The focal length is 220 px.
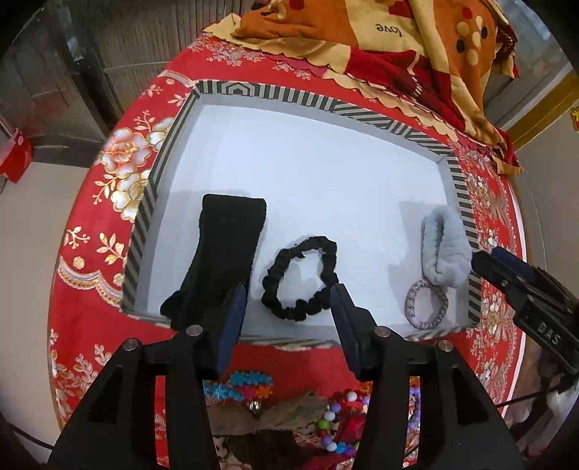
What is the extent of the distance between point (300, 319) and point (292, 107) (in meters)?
0.209

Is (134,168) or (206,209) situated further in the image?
(134,168)

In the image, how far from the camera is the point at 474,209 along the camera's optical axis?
10.18 inches

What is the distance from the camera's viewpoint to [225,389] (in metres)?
0.128

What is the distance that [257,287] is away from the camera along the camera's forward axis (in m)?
0.168

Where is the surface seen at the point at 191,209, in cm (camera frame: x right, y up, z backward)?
(-8.0, 2.3, -17.6)

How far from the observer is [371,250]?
0.195 m

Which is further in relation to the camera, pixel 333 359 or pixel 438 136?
pixel 438 136

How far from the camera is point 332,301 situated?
4.53 inches

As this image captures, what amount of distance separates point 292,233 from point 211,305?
93mm

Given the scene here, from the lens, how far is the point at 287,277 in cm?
17.4

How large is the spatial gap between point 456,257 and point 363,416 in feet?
0.562

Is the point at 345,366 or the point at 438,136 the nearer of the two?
the point at 345,366

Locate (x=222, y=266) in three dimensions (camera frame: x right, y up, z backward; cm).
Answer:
(-3.9, -1.9, -13.2)

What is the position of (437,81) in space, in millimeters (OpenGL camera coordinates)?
(300, 310, -285)

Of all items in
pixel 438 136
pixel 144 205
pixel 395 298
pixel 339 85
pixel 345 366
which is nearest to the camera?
pixel 144 205

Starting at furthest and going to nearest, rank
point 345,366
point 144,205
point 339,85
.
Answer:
1. point 339,85
2. point 345,366
3. point 144,205

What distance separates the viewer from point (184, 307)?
4.52 inches

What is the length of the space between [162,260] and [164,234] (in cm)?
2.1

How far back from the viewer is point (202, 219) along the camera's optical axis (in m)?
0.146

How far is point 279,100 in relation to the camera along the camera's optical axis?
205 mm

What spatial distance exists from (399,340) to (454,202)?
247mm

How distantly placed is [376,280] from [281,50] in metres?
0.355
